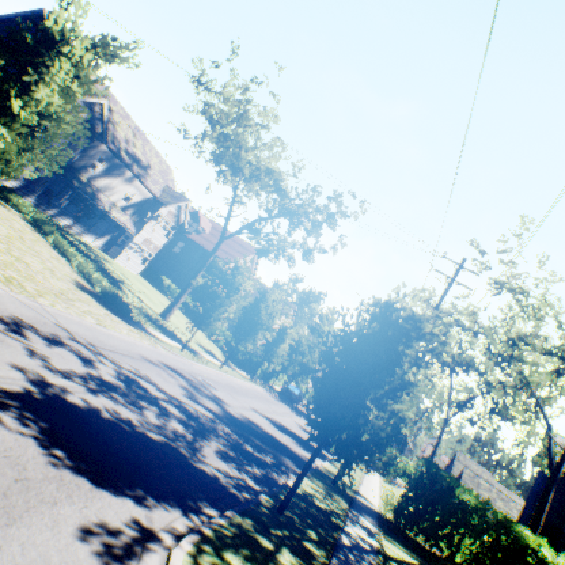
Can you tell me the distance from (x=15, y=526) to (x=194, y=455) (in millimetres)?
6342

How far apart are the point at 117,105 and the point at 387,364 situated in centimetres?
3751

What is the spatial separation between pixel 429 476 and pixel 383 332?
12.8 meters

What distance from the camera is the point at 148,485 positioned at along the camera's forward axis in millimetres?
8256

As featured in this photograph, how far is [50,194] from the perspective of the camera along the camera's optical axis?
33.8m

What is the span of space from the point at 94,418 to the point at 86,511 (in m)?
3.23

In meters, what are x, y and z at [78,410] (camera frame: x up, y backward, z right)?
(-2.35, -9.15, -3.82)

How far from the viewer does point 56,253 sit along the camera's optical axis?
82.9ft

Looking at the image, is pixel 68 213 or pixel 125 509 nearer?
pixel 125 509

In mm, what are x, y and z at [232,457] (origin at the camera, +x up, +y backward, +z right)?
(-4898, -13509, -1328)

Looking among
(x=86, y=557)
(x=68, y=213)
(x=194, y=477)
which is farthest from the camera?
(x=68, y=213)

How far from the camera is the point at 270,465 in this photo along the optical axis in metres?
15.8

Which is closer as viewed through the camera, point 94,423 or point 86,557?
point 86,557

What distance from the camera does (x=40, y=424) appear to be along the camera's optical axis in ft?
25.1

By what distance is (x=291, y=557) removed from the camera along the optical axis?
914 centimetres

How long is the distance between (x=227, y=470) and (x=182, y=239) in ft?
153

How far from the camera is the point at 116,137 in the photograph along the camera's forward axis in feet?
120

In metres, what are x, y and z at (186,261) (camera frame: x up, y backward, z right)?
(2.94, -55.07, -11.49)

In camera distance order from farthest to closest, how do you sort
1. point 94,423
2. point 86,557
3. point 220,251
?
1. point 220,251
2. point 94,423
3. point 86,557

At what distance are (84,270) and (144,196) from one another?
59.3 ft

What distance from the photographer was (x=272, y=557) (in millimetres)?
8563

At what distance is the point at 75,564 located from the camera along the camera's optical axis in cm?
530
